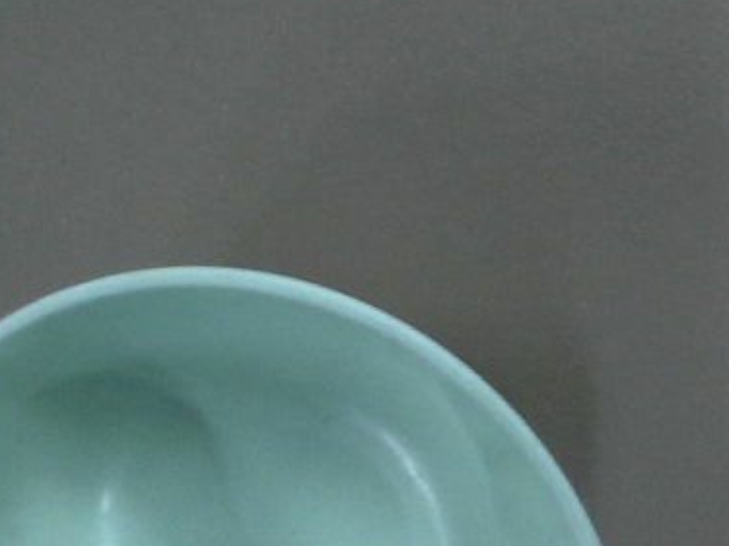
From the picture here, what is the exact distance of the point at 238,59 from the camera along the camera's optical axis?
197mm

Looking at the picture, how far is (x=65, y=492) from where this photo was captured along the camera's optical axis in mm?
191

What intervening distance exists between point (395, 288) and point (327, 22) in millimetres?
60

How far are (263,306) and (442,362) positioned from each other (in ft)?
0.102

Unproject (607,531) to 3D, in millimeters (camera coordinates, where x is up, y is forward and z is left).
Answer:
(-55, 193, -52)

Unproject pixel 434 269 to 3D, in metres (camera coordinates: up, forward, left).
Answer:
(0.001, 0.194, -0.015)

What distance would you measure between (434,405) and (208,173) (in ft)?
0.242

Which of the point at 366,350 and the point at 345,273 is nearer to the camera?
the point at 366,350

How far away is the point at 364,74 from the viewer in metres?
0.192

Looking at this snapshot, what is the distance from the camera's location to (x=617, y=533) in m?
0.193

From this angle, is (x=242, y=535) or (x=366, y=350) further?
(x=242, y=535)

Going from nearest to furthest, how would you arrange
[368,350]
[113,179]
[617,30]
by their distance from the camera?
[368,350]
[617,30]
[113,179]

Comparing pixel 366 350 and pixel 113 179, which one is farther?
pixel 113 179

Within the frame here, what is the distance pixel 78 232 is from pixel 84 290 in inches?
2.54

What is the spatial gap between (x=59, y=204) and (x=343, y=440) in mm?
84

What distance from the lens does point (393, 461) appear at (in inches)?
7.49

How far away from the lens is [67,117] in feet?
0.672

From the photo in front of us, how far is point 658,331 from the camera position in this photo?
187mm

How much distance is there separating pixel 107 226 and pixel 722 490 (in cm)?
14.5

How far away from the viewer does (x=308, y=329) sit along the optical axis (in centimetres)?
15.9

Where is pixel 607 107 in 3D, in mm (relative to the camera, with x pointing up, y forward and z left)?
(34, 184, -51)

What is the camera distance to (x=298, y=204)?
198 mm

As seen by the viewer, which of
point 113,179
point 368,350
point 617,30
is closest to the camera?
point 368,350
